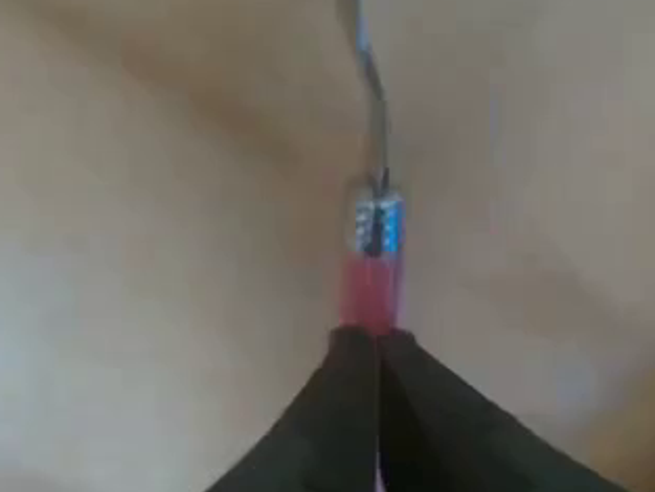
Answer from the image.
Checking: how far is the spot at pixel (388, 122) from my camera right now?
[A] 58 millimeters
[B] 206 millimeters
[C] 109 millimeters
[C] 109 millimeters

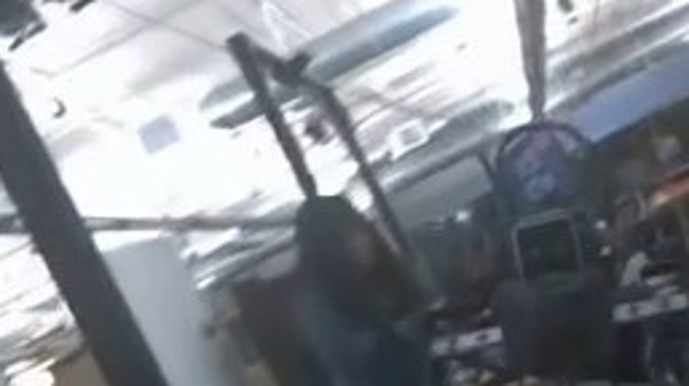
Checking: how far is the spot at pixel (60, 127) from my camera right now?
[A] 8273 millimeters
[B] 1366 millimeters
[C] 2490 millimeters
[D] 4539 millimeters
[D] 4539 millimeters

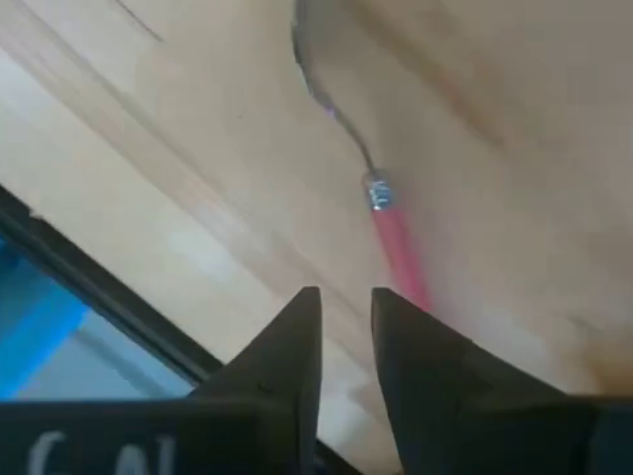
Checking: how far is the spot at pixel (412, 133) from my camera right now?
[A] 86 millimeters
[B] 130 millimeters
[B] 130 millimeters

